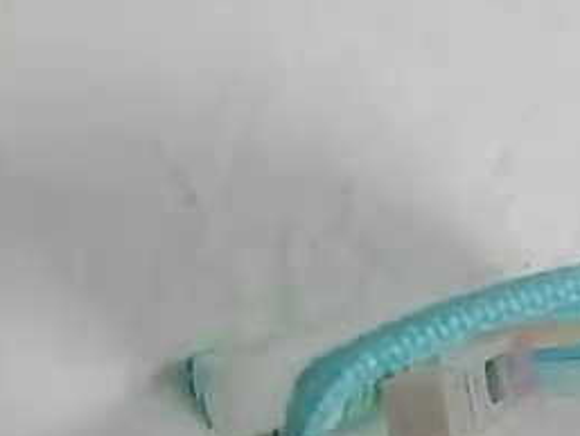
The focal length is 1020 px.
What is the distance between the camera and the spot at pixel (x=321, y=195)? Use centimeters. 36.0 centimeters.
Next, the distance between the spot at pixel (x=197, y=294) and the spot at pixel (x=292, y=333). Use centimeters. 3.4 centimeters.
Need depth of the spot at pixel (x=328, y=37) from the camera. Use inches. 15.3 inches.
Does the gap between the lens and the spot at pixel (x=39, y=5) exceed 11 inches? Yes.
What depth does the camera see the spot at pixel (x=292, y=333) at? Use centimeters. 33.8 centimeters.
